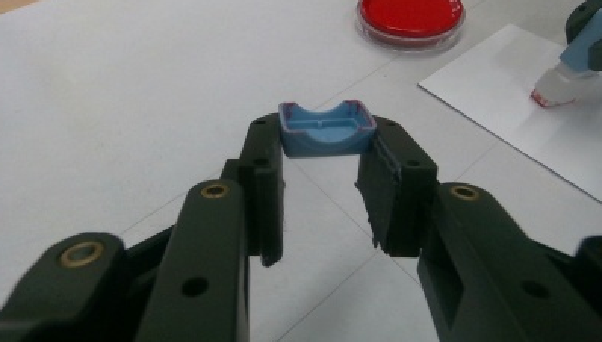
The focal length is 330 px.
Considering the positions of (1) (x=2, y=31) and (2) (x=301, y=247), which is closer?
(2) (x=301, y=247)

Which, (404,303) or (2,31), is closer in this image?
(404,303)

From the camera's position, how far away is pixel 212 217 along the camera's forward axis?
6.9 cm

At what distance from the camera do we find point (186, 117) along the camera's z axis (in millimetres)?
212

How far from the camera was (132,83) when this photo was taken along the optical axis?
23.3cm

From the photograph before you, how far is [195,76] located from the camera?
0.23 meters

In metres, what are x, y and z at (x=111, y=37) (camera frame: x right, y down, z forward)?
(-0.158, -0.111, 0.269)

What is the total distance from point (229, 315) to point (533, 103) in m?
0.23

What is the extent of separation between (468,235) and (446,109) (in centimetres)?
16.0

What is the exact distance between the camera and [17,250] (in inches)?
6.38

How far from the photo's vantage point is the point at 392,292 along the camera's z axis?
0.14 metres

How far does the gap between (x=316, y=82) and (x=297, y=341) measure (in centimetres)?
16.0

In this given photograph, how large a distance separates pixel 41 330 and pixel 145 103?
7.96 inches

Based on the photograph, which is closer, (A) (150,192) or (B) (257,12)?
(A) (150,192)

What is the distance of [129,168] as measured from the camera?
0.19m

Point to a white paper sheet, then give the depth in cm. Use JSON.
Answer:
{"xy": [537, 135], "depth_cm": 18.9}

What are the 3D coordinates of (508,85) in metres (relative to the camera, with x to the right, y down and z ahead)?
(0.135, -0.056, 0.213)

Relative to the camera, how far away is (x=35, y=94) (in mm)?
231

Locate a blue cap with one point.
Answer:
(327, 132)

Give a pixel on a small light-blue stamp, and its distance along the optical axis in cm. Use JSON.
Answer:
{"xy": [583, 61], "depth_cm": 17.3}
